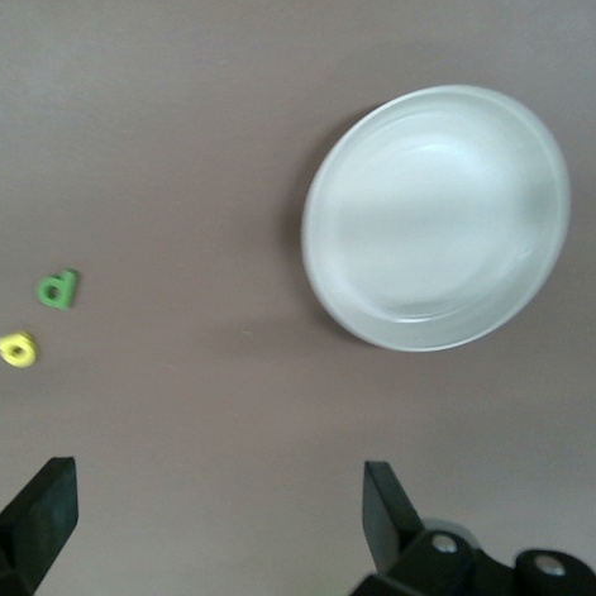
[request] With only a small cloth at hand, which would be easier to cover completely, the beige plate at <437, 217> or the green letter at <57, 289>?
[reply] the green letter
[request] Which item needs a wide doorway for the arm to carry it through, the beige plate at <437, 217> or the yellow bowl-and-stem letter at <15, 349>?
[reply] the beige plate
